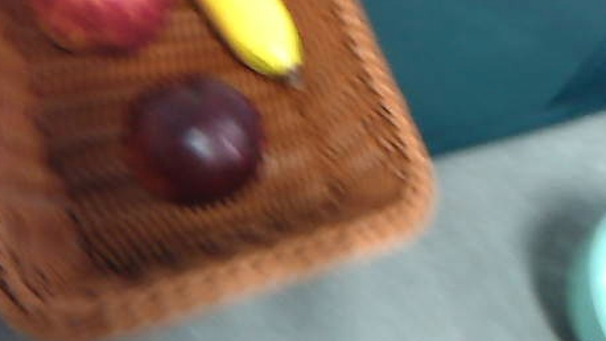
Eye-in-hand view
<question>Please determine how far apart the dark maroon plum at (194, 138) and the basket at (83, 259) are. Reply in plain English.</question>
<answer>As the crow flies, the dark maroon plum at (194, 138) to the basket at (83, 259) is 3.2 inches.</answer>
<question>How wide is the dark maroon plum, for grasping purposes? Reply in plain English.</question>
<answer>The width across the dark maroon plum works out to 2.4 inches.</answer>
